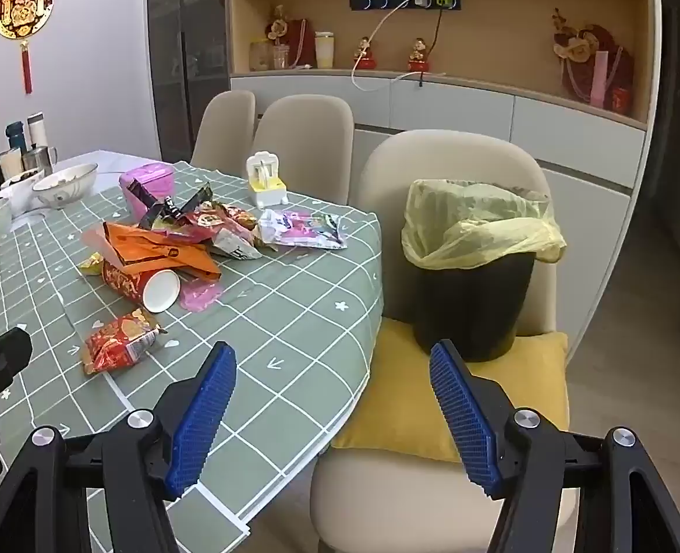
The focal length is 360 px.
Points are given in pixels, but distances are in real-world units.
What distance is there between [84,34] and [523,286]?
2.43 m

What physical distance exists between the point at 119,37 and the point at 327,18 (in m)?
1.35

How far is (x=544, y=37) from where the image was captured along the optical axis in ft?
3.00

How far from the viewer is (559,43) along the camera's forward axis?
2.835 feet

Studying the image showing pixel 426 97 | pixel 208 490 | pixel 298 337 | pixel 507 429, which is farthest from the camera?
pixel 426 97

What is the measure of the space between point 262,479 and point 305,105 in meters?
1.15

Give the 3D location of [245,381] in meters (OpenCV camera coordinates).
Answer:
(-0.081, 0.092, 0.296)

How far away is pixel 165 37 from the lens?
5.229 ft

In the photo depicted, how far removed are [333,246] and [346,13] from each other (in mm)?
1382

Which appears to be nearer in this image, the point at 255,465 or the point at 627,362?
the point at 255,465

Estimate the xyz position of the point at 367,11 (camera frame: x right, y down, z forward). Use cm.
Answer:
(12.2, -111.9, 122.7)

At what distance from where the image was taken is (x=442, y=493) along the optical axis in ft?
1.59

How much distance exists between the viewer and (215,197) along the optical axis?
63.3cm

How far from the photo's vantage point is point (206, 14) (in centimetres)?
136.4

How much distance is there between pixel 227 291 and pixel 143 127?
2196mm

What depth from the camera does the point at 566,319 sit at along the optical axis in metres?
1.09

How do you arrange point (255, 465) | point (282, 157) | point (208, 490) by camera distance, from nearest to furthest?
point (208, 490) < point (255, 465) < point (282, 157)

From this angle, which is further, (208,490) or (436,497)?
(436,497)

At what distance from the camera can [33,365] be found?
274 millimetres

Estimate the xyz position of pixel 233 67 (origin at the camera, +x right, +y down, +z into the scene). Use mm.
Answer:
(-500, -980, 1437)

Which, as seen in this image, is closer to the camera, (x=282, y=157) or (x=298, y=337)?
(x=298, y=337)

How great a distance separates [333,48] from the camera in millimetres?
1388

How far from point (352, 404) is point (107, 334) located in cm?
24.0
